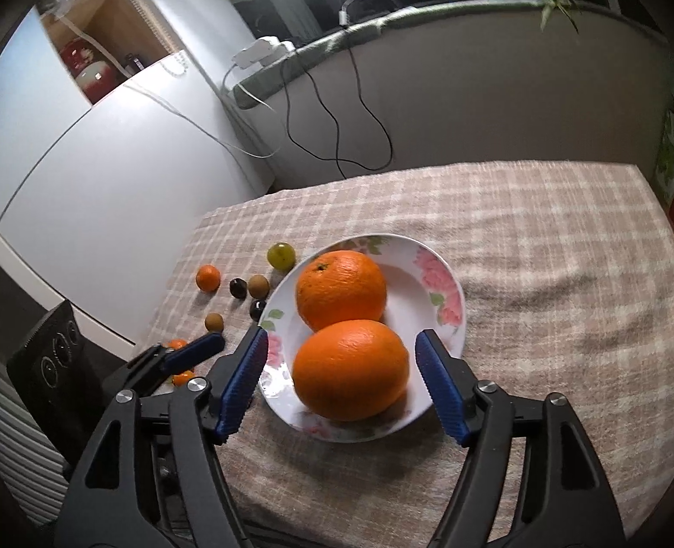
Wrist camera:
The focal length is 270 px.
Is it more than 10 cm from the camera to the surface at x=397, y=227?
Yes.

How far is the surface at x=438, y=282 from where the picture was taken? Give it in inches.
7.6

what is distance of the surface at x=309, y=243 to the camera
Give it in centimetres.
33.1

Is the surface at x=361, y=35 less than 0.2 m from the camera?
No.

